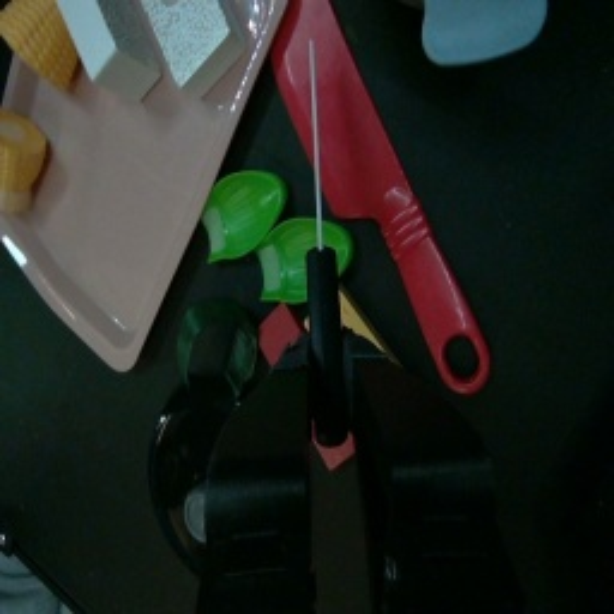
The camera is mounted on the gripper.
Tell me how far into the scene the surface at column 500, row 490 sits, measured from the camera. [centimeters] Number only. 21.6
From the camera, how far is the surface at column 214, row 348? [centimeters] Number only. 22.4
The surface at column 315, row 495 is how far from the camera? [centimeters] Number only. 25.2
